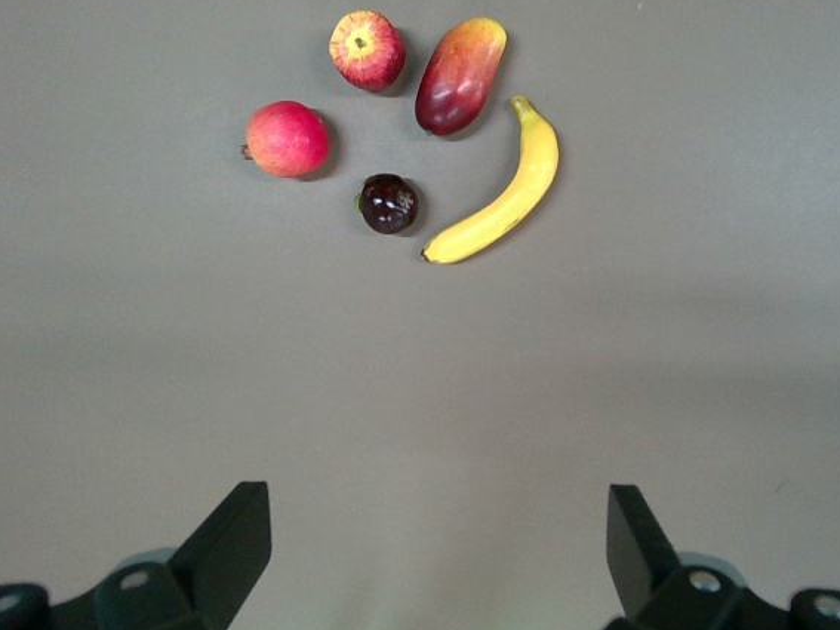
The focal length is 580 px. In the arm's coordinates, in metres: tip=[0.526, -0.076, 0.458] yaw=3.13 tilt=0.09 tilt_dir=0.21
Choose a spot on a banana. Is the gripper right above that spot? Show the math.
Banana: at (471, 234)
Spot straight below the gripper: (504, 307)
Error right in the picture: about -0.031 m
Error up in the picture: about 0.079 m
Picture right, in the arm's axes = (cos(yaw), sin(yaw)) = (cos(3.13), sin(3.13)) = (-1.000, 0.012)
Picture up, in the arm's axes = (-sin(yaw), cos(yaw)) = (-0.012, -1.000)
Move = error right * picture right + error up * picture up = -0.031 * (-1.000, 0.012) + 0.079 * (-0.012, -1.000) = (0.030, -0.079) m
New position = tip + move = (0.526, -0.076) + (0.030, -0.079) = (0.556, -0.155) m
Distance to move = sqrt(0.030^2 + (-0.079)^2) = 0.085 m
Lined up (within 0.02 m)? 0.085 >= 0.02, so no
